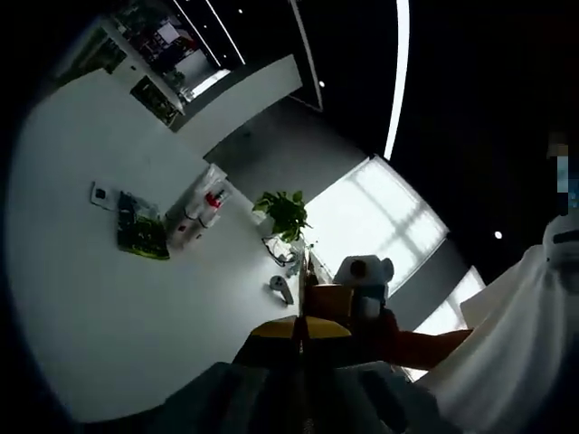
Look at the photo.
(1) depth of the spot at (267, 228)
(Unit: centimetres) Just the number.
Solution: 120.7
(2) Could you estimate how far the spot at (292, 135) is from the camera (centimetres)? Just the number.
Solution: 307.9
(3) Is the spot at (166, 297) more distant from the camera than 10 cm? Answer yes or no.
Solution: Yes.
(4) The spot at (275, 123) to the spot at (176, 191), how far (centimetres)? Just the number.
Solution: 327.0
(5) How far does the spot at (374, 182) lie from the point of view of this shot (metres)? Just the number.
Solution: 2.676
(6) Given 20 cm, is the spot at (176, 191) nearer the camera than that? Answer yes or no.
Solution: No.
